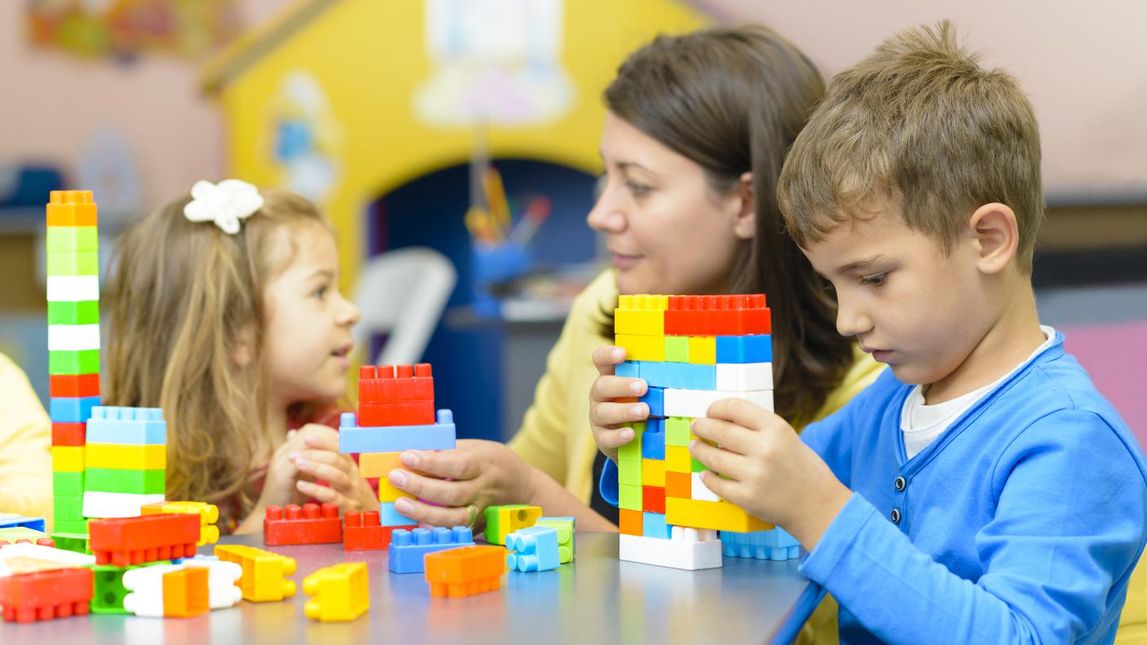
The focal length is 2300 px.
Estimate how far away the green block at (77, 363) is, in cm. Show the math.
Endpoints: (48, 363), (100, 361)
True size ≈ 3.4 cm
Size in the image = √((100 - 48)² + (363 - 361)²) = 52 px
Distance = focal length · true size / size in the image = 2300 · 3.4 / 52 = 150.4 cm
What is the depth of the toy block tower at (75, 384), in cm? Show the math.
Endpoints: (69, 190), (80, 538)
True size ≈ 22.9 cm
Size in the image = √((80 - 69)² + (538 - 190)²) = 348 px
Distance = focal length · true size / size in the image = 2300 · 22.9 / 348 = 151.4 cm
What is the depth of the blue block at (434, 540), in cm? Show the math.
Endpoints: (387, 549), (474, 544)
True size ≈ 5.5 cm
Size in the image = √((474 - 387)² + (549 - 544)²) = 87 px
Distance = focal length · true size / size in the image = 2300 · 5.5 / 87 = 145.4 cm
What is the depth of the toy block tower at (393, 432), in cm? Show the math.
Endpoints: (395, 365), (395, 527)
True size ≈ 10.8 cm
Size in the image = 527 - 365 = 162 px
Distance = focal length · true size / size in the image = 2300 · 10.8 / 162 = 153.3 cm
